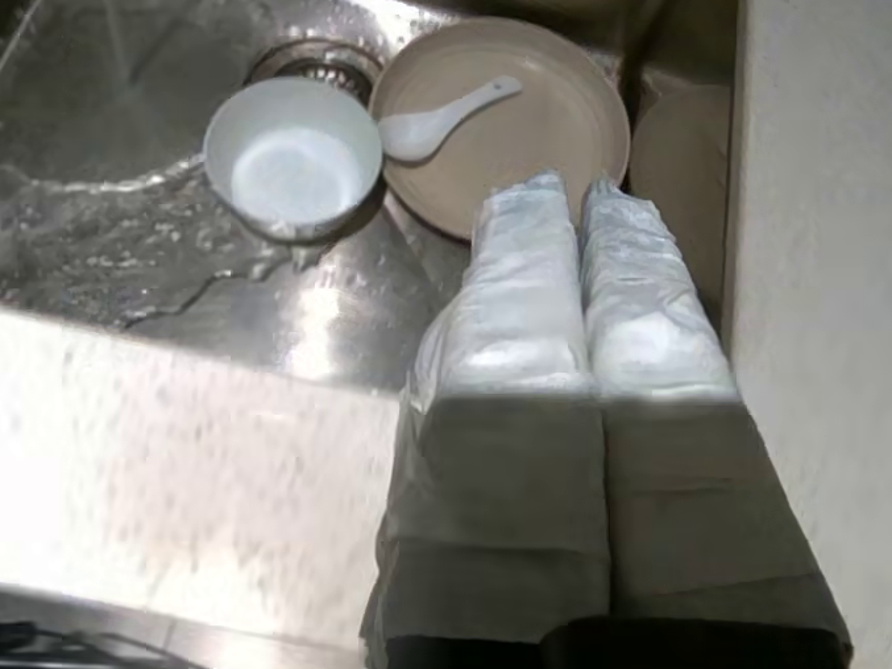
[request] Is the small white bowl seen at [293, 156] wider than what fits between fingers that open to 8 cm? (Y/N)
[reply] Y.
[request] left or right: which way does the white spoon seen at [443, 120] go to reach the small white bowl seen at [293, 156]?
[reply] Left.
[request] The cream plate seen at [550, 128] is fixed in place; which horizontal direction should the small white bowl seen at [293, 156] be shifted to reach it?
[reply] Right.
